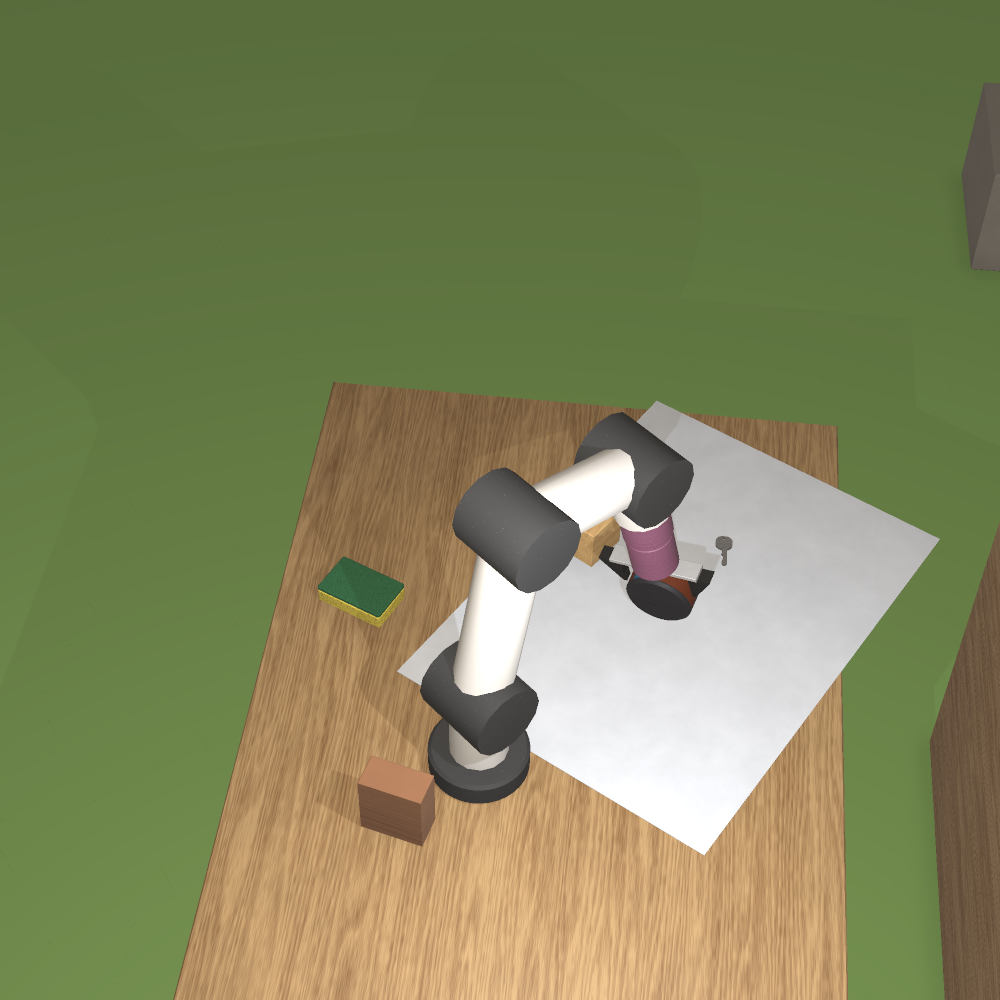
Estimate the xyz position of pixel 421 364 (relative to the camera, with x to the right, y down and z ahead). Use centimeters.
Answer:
(-16.1, -27.8, 368.3)

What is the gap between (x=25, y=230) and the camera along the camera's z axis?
3.965 m

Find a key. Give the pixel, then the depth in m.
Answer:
[724,547], 2.367 m

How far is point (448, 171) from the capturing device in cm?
412.7

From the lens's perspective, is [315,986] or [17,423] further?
[17,423]

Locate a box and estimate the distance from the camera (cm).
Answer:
(396, 800), 200.4 cm

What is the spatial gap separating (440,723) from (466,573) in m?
0.269

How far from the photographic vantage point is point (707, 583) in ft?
7.005

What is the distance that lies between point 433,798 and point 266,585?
129.4cm

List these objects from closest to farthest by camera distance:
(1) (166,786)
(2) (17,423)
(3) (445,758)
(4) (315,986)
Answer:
(4) (315,986)
(3) (445,758)
(1) (166,786)
(2) (17,423)

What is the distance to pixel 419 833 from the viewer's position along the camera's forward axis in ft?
6.683

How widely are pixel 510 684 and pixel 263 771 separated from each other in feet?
1.109

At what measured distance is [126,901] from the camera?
2830mm

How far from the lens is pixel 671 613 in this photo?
2.210m

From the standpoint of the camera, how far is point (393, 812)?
2.025 m

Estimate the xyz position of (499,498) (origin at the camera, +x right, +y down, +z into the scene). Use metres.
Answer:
(-0.001, -0.002, 1.853)

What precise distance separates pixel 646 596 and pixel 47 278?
210.0 cm

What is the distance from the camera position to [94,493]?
11.244ft

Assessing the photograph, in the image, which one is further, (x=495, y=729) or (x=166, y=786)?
(x=166, y=786)
